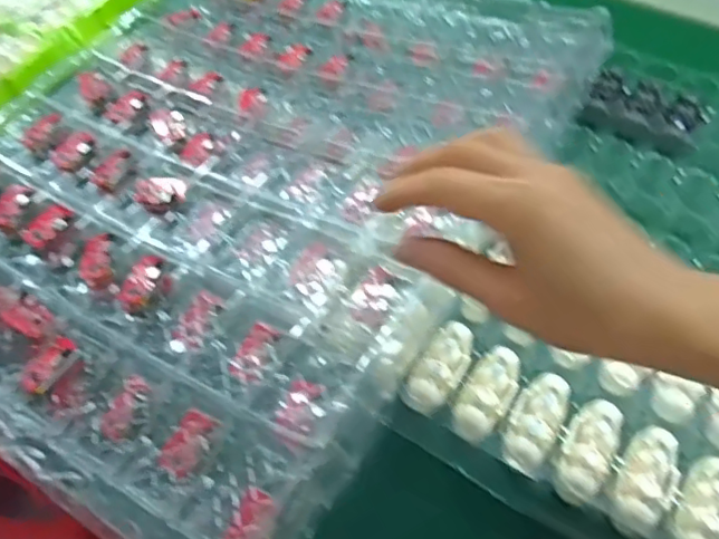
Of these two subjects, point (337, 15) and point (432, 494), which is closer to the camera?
point (432, 494)

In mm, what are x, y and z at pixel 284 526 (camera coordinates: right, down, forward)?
(-38, 128, 314)

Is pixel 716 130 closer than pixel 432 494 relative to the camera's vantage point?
No

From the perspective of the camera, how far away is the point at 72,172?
1.490 feet

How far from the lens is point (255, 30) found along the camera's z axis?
1.871 ft

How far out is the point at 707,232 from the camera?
1.553 ft

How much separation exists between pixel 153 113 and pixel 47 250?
0.468 ft

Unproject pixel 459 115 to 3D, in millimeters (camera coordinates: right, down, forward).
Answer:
(69, -109, 460)

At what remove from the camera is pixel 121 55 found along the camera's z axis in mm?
538

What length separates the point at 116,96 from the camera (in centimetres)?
50.8

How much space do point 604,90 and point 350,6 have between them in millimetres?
230

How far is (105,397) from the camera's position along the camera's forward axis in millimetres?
355

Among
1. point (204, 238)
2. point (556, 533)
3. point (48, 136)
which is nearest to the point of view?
point (556, 533)

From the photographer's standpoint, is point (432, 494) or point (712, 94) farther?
point (712, 94)

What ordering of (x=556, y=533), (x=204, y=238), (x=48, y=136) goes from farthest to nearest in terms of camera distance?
(x=48, y=136), (x=204, y=238), (x=556, y=533)

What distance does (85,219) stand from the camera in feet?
1.405

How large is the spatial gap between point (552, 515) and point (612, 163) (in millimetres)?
277

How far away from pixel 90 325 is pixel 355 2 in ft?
1.245

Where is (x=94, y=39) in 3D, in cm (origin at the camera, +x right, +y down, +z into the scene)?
(-24.5, -21.2, 55.9)

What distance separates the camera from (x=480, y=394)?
1.275ft

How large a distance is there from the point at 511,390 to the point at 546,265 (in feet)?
0.500

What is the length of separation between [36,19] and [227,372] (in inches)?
17.07

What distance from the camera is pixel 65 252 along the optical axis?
41.1cm
